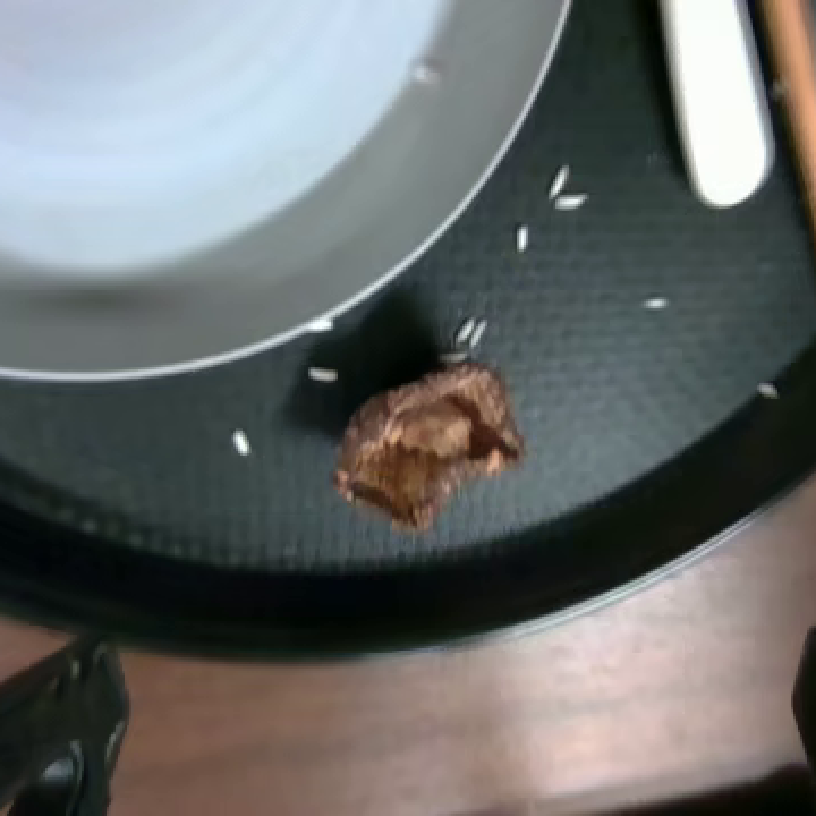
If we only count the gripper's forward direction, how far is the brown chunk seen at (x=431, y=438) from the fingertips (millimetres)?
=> About 79 millimetres along the axis.
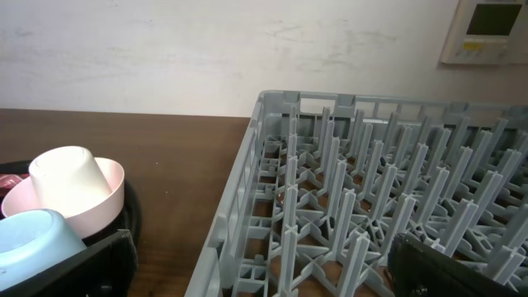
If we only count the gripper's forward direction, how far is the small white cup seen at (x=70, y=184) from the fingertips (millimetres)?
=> About 177 millimetres along the axis.
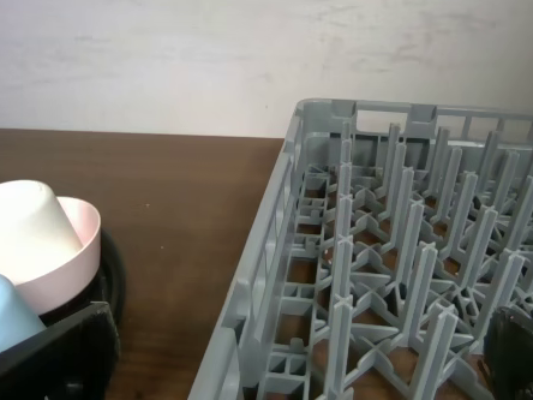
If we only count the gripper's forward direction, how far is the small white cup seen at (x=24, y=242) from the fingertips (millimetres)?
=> About 177 millimetres along the axis.
